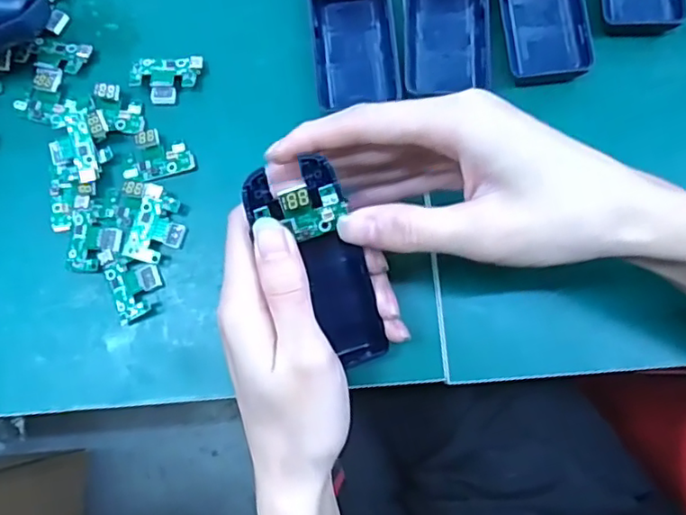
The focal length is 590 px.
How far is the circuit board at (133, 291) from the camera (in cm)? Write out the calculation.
Edges: (114, 261), (135, 321)
Real size ≈ 3.4 cm
Size in pixels = √((135 − 114)² + (321 − 261)²) = 64 px
Distance = focal length × real size ÷ size in pixels = 590 × 3.4 ÷ 64 = 31.3 cm
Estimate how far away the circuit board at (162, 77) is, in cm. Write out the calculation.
Edges: (129, 77), (202, 72)
Real size ≈ 4.1 cm
Size in pixels = √((202 − 129)² + (77 − 72)²) = 73 px
Distance = focal length × real size ÷ size in pixels = 590 × 4.1 ÷ 73 = 33.1 cm
